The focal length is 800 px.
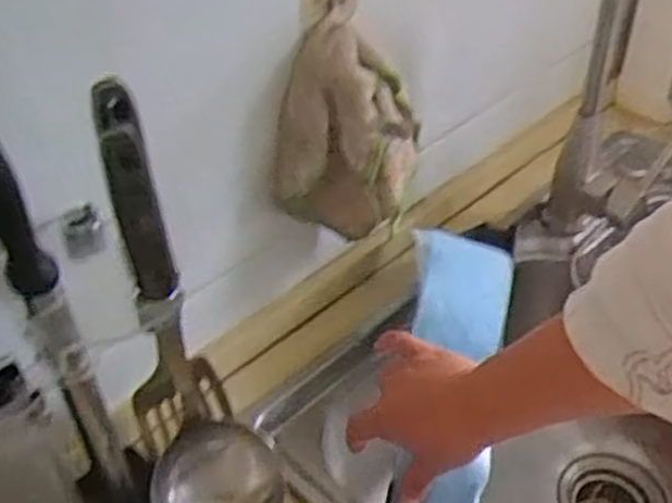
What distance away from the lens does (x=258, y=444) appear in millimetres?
573

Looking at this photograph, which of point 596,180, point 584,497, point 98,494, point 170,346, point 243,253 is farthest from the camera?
point 584,497

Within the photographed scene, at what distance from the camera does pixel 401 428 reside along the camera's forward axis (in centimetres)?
58.0

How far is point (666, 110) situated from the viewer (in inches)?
42.58

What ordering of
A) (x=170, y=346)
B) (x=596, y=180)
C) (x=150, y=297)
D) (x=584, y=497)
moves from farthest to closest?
(x=584, y=497) > (x=596, y=180) > (x=170, y=346) > (x=150, y=297)

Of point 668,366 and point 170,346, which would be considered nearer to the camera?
point 668,366

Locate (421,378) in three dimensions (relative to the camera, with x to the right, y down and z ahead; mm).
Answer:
(62, 92, 582)

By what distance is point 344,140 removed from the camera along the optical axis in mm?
643

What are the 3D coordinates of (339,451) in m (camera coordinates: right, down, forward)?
(0.004, 0.190, 0.761)

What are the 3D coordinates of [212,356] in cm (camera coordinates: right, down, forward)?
(-10.9, 9.3, 70.8)

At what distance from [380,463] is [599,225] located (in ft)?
1.163

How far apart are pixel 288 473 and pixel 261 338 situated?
14.3cm

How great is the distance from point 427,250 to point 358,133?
152mm

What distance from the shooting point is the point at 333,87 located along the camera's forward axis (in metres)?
0.617

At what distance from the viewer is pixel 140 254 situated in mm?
436

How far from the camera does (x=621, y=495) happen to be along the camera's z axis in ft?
3.014

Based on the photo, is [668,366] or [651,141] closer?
[668,366]

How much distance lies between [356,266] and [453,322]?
0.506 ft

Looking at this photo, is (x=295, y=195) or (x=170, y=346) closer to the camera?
(x=170, y=346)

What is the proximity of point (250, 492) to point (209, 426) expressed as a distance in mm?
55

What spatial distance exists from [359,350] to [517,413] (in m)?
0.242

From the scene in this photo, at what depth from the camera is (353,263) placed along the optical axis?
805mm

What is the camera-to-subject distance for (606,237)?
0.879 metres
